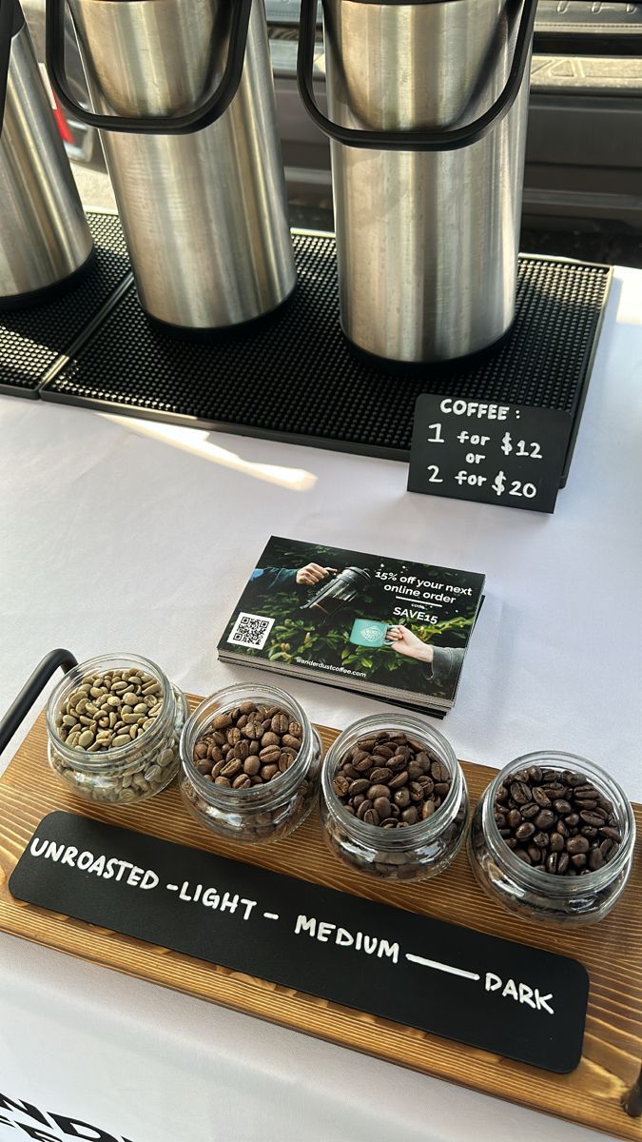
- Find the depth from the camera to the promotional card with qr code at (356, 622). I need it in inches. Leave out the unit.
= 24.5
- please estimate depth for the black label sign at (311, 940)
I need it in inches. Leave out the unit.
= 19.7
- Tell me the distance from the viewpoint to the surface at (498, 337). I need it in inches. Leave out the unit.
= 29.7
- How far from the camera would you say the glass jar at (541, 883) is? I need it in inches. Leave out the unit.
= 18.8
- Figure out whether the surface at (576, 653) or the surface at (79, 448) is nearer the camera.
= surface at (576, 653)
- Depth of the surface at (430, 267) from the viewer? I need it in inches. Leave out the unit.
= 27.3
